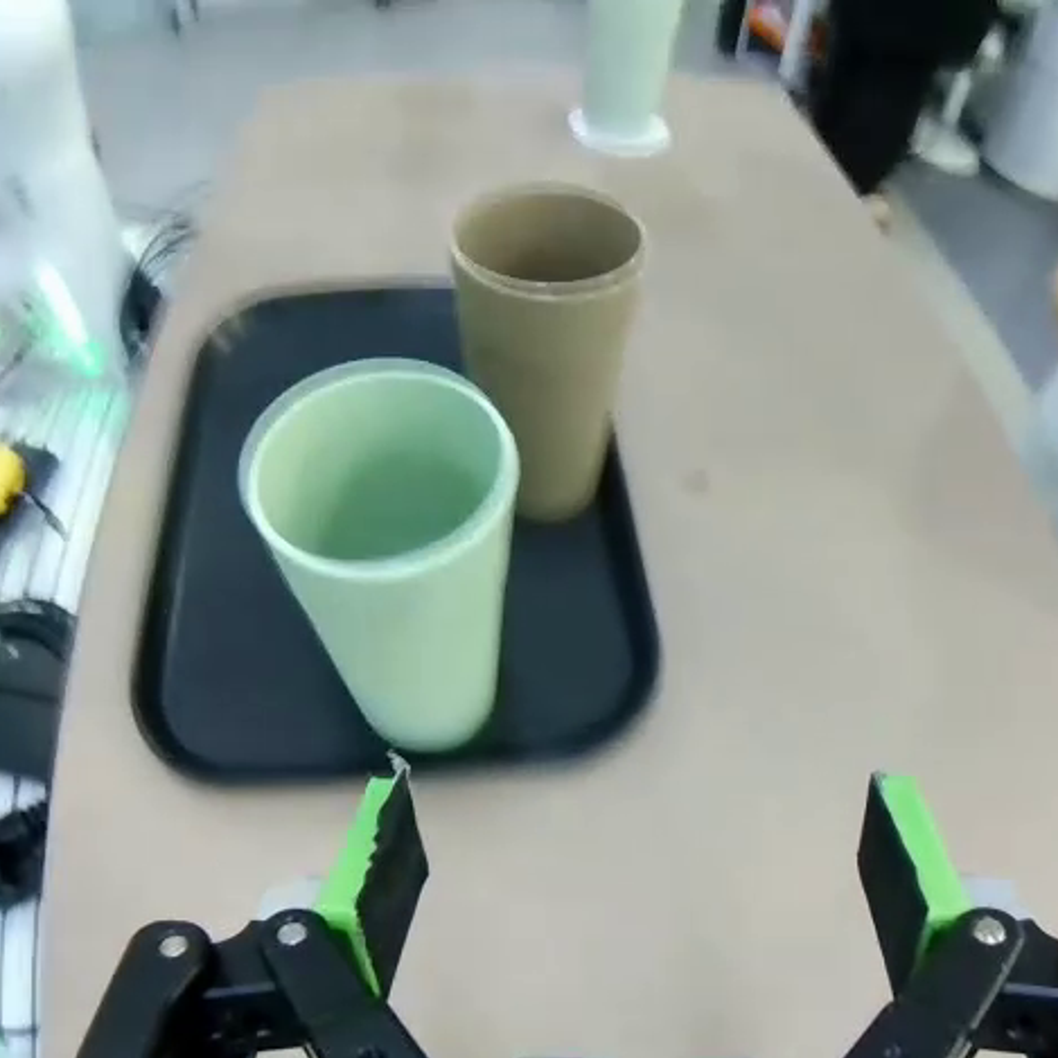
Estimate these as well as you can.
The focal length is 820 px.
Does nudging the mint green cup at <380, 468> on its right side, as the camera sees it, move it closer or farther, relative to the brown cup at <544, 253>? Farther
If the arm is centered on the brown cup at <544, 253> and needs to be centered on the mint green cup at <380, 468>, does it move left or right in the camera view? Left
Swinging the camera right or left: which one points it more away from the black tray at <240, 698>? Right
